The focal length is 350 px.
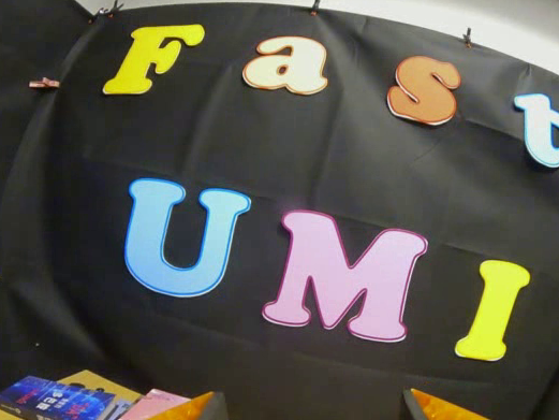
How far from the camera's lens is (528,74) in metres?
0.860

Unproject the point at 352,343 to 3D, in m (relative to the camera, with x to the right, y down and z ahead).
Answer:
(0.170, 0.363, 0.771)

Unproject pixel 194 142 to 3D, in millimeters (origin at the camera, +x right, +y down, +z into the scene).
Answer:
(-232, -214, 929)

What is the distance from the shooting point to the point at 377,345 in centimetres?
76.4

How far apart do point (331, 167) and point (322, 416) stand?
0.727 metres

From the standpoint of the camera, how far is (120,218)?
36.46 inches

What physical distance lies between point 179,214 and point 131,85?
0.551 m

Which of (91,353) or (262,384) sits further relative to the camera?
(91,353)

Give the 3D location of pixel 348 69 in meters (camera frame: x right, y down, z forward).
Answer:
(0.180, -0.465, 0.917)

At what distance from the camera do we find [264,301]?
0.820 meters

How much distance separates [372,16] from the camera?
95.9cm

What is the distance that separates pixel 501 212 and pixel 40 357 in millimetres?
1534

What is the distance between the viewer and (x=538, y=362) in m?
0.698

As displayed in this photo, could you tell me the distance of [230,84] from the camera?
952mm

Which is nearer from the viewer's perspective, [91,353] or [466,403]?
[466,403]

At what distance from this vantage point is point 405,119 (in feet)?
2.846

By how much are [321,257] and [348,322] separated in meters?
0.192

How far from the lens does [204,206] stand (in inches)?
34.92

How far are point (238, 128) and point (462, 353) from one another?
0.899 metres

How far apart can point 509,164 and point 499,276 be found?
0.354m

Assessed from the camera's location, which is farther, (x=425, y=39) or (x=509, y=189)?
(x=425, y=39)
